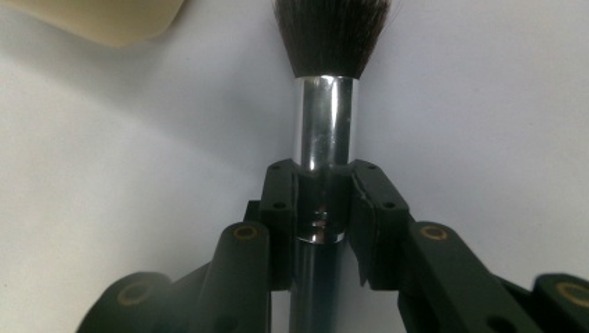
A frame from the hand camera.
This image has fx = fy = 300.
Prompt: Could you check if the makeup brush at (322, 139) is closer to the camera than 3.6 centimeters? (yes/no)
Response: No

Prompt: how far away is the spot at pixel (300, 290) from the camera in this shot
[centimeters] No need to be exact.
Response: 9 centimeters

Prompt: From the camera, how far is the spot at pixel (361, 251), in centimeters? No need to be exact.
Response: 8 centimeters

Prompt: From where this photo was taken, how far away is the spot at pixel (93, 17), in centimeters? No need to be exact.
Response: 8 centimeters

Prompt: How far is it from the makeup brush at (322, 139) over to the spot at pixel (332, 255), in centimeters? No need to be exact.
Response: 3 centimeters

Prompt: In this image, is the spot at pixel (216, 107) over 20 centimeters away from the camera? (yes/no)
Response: No

